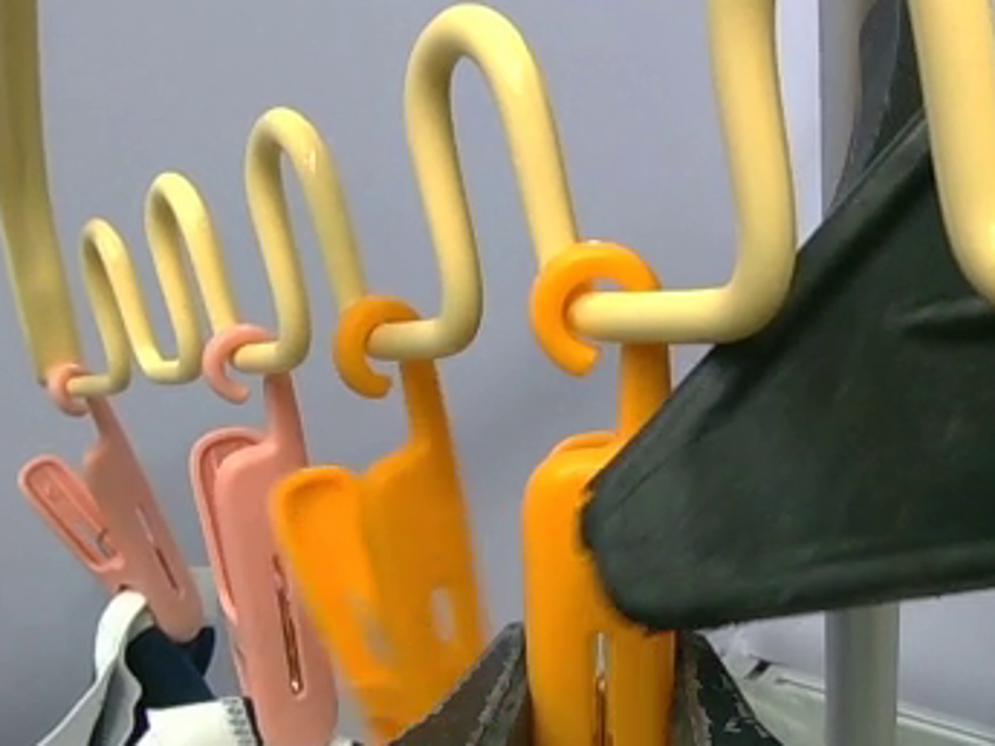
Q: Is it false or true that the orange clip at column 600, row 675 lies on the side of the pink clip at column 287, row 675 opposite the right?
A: false
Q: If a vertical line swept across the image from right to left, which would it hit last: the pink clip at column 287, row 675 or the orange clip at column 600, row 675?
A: the pink clip
